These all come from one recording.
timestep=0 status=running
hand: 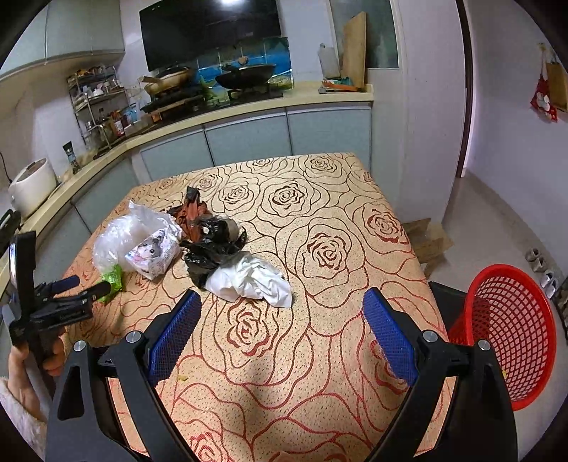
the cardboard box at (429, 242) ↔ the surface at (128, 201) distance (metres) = 1.110
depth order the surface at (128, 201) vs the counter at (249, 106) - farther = counter at (249, 106)
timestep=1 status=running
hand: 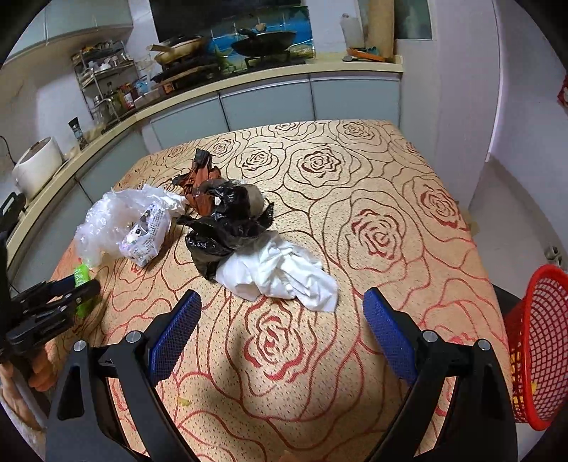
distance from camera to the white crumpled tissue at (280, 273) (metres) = 0.146
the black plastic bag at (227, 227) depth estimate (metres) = 0.137
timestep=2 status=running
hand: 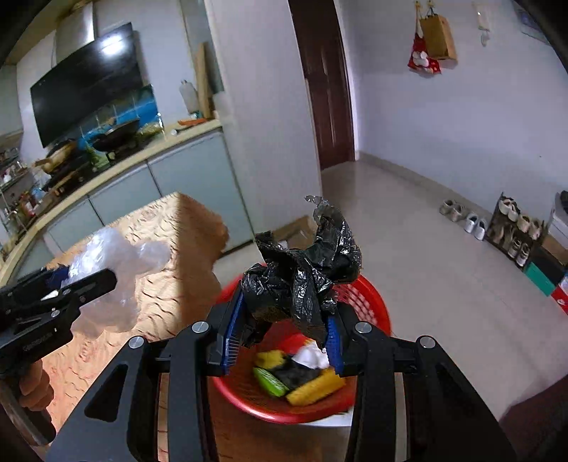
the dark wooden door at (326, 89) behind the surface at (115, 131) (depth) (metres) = 0.846
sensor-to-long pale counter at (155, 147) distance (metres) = 0.805
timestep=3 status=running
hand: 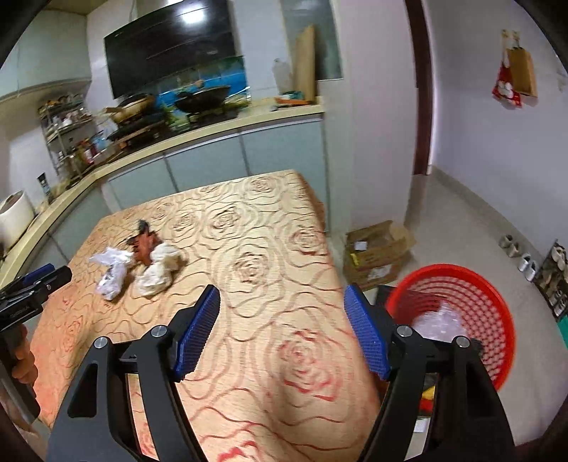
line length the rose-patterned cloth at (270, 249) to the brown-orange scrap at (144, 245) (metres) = 0.215
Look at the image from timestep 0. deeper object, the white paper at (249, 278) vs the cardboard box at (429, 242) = cardboard box
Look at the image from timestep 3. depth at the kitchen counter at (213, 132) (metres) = 0.836
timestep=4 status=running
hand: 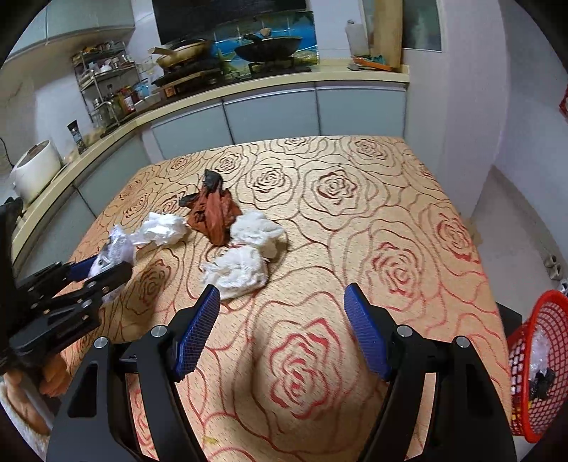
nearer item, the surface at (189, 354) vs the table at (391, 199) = surface at (189, 354)
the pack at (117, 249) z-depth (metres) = 0.155
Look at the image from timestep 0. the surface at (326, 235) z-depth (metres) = 0.281
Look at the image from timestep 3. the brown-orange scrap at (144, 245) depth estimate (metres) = 0.315
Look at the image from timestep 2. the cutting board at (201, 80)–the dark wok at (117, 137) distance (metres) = 0.519
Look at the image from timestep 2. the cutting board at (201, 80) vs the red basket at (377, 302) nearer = red basket
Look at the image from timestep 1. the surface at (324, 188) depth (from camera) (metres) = 0.246
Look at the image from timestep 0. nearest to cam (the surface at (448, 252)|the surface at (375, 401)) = surface at (375, 401)
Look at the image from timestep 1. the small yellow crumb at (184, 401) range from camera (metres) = 0.112
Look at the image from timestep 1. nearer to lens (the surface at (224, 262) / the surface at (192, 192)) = surface at (224, 262)
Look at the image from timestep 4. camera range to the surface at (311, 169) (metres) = 0.321
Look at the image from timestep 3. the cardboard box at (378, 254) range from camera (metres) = 0.872
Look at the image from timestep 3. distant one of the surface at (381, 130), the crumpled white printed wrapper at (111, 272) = surface at (381, 130)
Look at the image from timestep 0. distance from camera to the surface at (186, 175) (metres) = 0.523
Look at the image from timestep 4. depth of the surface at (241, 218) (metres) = 0.205
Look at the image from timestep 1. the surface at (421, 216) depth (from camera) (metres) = 0.192
